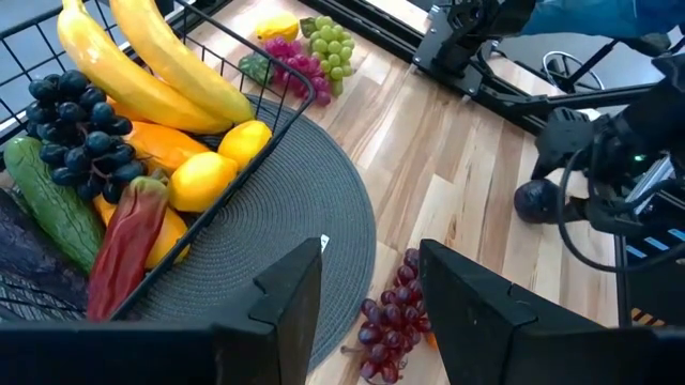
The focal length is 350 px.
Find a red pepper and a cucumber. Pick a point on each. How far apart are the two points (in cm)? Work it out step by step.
Red pepper: at (118, 273), depth ≈ 26.2 cm
Cucumber: at (67, 219), depth ≈ 28.3 cm
Difference across the image ≈ 6.8 cm
Depth difference = 28.3 − 26.2 = 2.1 cm
Total distance = √(difference across the image² + depth difference²) = √(6.8² + 2.1²) = 7.1 cm
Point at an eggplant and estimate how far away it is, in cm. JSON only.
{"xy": [34, 261], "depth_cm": 25.7}
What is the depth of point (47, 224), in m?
0.28
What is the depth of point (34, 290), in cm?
27.3
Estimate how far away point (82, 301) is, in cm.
27.6
